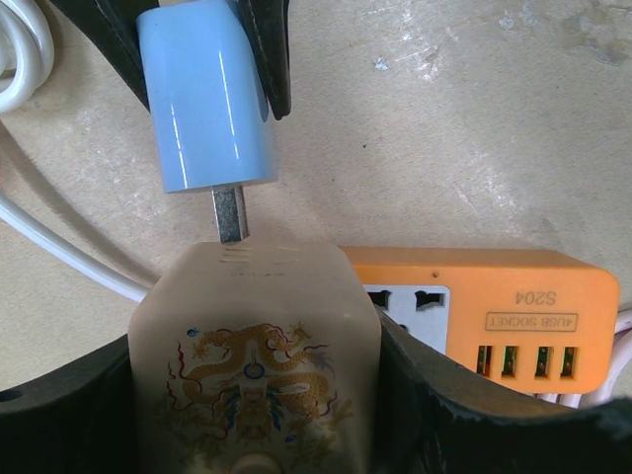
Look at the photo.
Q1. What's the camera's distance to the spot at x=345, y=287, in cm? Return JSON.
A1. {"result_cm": 10.2}

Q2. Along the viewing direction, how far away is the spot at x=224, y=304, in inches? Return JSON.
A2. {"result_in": 3.6}

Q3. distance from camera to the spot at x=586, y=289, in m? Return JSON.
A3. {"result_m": 0.155}

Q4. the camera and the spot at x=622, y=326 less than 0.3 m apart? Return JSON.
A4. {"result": true}

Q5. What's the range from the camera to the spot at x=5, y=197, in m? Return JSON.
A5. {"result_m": 0.164}

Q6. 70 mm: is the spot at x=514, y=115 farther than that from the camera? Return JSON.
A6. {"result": true}

